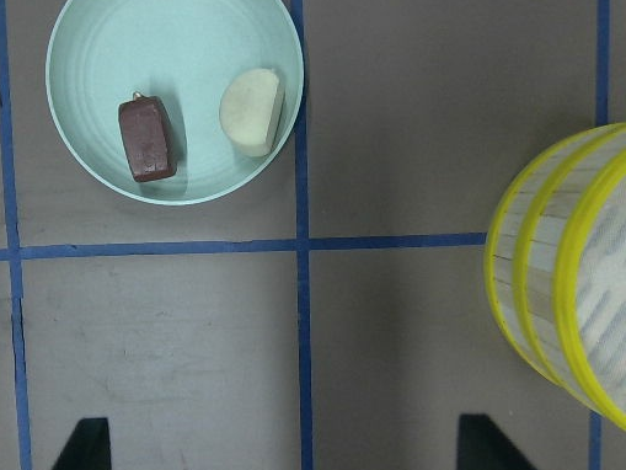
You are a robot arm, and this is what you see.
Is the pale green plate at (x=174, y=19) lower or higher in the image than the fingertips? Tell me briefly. In the image, the pale green plate at (x=174, y=19) appears higher than the fingertips.
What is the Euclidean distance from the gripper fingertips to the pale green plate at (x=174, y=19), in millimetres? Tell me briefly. Approximately 378 mm.
